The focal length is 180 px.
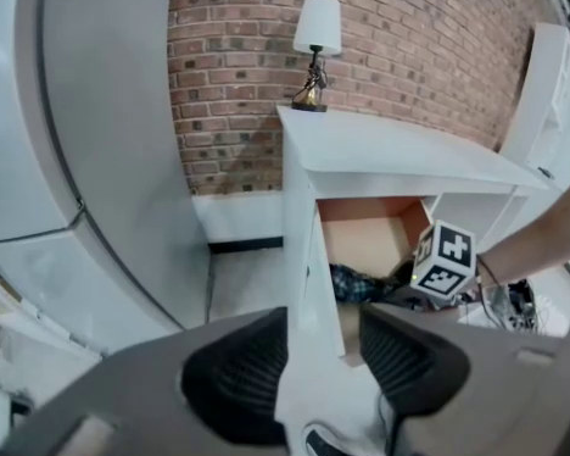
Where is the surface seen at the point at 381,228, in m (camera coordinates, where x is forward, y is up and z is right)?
(0.441, -0.004, 0.254)

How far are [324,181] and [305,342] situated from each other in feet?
2.260

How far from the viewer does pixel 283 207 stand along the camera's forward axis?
82.9 centimetres

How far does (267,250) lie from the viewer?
104.2 centimetres

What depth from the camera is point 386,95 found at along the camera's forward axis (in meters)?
0.612

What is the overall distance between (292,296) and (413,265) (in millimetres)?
497

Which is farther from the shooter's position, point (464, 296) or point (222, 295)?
point (222, 295)

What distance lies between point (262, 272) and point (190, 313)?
0.411 m

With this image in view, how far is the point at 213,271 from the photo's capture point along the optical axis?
93.7 cm

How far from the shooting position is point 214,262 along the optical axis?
975mm

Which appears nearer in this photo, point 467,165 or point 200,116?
point 467,165

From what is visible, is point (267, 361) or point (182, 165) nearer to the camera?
point (267, 361)

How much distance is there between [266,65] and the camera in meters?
0.521

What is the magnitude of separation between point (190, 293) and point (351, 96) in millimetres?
986

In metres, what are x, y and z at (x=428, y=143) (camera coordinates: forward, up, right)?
(0.387, 0.237, 0.394)

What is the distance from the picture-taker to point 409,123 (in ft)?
2.216

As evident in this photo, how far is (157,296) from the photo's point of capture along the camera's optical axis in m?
0.431

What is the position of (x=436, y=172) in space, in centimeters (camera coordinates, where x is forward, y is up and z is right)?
(22.2, 8.7, 23.7)

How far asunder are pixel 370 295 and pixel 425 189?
9.53 inches

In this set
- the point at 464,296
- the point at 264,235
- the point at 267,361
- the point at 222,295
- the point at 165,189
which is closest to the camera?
the point at 267,361

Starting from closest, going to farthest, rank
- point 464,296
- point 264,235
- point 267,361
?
point 267,361 < point 464,296 < point 264,235

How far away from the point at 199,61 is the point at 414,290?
0.885 m

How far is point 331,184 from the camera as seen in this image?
27.9 cm
